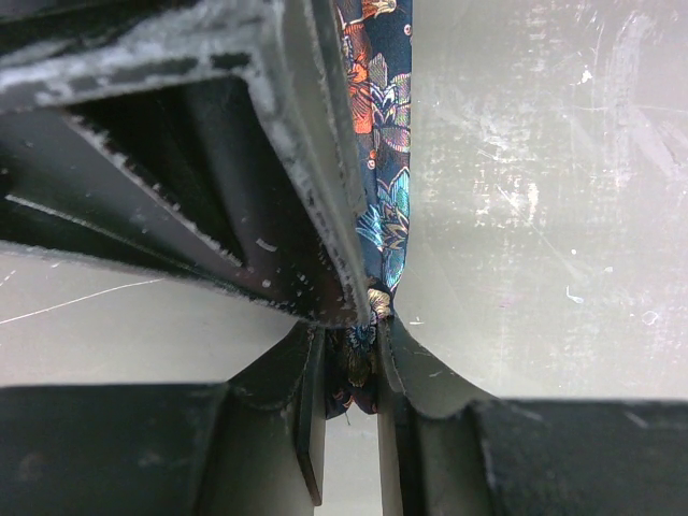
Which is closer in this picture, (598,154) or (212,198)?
(212,198)

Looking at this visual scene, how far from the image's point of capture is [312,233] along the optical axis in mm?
78

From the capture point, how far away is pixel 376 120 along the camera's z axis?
0.126m

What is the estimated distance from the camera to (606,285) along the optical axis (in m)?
0.143

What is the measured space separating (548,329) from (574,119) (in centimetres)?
7.1

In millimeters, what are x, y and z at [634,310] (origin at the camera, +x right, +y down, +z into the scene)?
(99, 18, 145)

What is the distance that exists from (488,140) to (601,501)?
12.0 centimetres

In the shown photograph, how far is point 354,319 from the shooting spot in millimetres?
105

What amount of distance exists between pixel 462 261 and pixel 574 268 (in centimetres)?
3.8

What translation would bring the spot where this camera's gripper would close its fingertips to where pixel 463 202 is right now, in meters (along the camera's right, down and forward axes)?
(0.037, -0.038, -0.010)

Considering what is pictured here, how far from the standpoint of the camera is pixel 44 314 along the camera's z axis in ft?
0.535

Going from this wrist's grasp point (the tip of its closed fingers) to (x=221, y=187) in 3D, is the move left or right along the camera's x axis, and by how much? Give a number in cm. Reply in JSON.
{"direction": "left", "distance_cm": 2.1}

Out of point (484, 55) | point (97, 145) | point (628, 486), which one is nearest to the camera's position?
point (628, 486)

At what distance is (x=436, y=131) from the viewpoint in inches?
5.25

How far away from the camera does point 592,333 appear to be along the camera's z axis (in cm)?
14.8

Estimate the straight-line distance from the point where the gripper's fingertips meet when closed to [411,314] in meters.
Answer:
0.021

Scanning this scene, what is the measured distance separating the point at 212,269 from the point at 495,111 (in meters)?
0.099

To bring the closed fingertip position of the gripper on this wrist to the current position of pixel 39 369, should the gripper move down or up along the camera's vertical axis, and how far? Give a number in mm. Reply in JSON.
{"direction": "down", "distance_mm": 26}

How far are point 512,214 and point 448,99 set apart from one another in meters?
0.043

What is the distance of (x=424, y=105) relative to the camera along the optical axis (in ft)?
0.431

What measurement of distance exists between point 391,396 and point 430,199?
0.275 feet

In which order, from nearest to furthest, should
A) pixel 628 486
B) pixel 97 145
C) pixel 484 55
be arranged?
1. pixel 628 486
2. pixel 97 145
3. pixel 484 55

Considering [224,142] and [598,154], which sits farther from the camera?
[598,154]

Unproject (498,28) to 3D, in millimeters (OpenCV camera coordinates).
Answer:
(44, -68, 124)

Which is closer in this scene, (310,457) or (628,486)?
(628,486)

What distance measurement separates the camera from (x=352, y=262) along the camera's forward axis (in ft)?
0.292

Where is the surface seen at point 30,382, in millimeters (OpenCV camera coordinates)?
(-132, 51, 172)
